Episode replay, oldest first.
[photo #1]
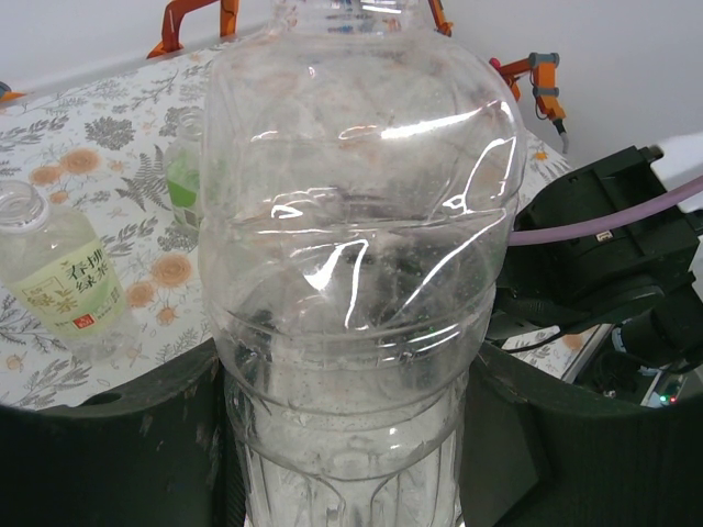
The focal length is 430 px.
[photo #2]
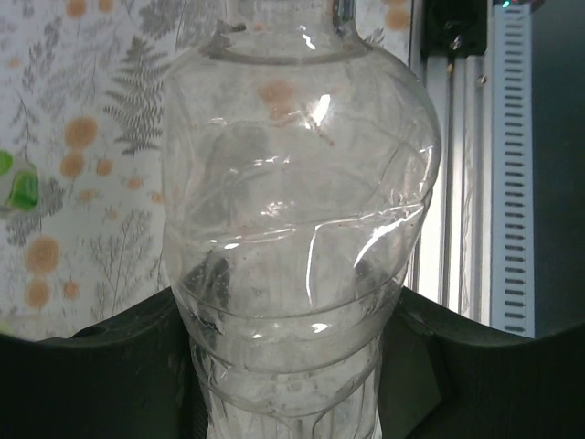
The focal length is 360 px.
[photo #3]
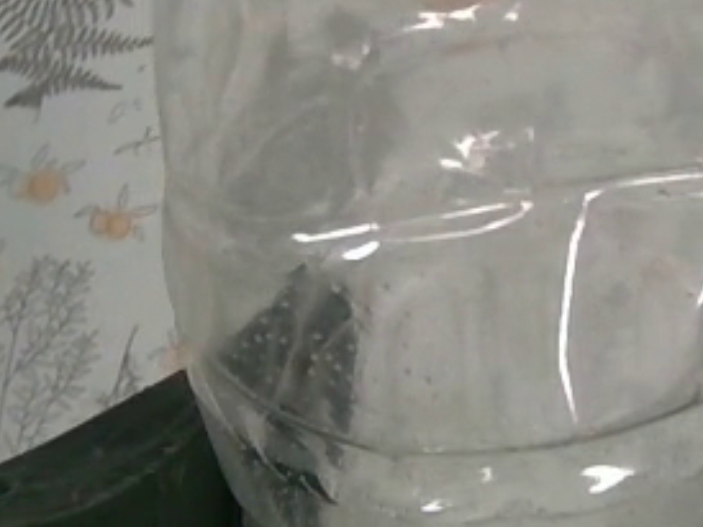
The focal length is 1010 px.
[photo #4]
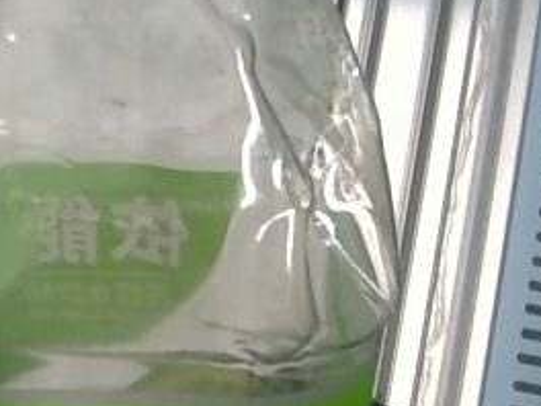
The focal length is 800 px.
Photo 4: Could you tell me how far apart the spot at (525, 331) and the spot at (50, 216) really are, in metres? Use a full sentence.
The vector from the spot at (525, 331) to the spot at (50, 216) has a length of 0.340 m.
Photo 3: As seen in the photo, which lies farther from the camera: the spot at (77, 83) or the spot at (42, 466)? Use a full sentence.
Measured from the camera, the farther of the spot at (77, 83) and the spot at (42, 466) is the spot at (77, 83).
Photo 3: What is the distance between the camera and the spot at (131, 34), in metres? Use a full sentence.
The estimated depth of the spot at (131, 34) from the camera is 0.435 m.
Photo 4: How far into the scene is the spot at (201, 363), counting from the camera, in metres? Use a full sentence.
From where the picture was taken, the spot at (201, 363) is about 0.069 m away.
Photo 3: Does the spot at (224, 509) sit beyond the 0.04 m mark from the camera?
Yes
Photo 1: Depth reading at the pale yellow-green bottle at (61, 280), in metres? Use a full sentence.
The depth at the pale yellow-green bottle at (61, 280) is 0.285 m.
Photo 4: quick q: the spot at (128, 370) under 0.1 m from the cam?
Yes
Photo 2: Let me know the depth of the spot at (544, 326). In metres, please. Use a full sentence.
The camera's distance to the spot at (544, 326) comes out to 0.337 m.
